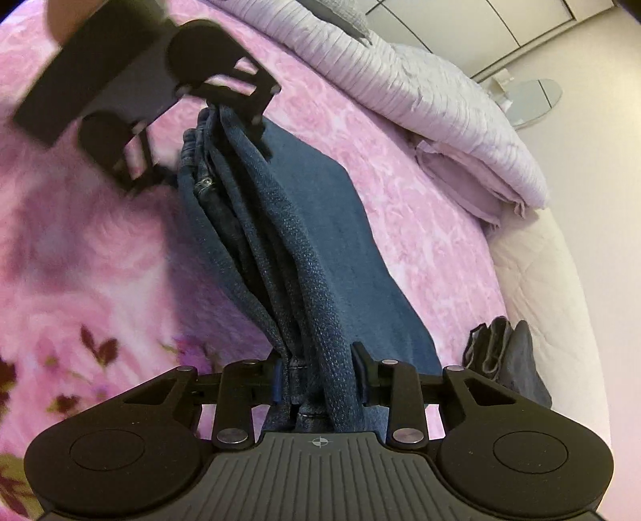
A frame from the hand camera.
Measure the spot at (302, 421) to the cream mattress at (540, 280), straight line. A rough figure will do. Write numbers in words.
Nine hundred twenty-one millimetres
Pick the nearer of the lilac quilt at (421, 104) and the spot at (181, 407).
The spot at (181, 407)
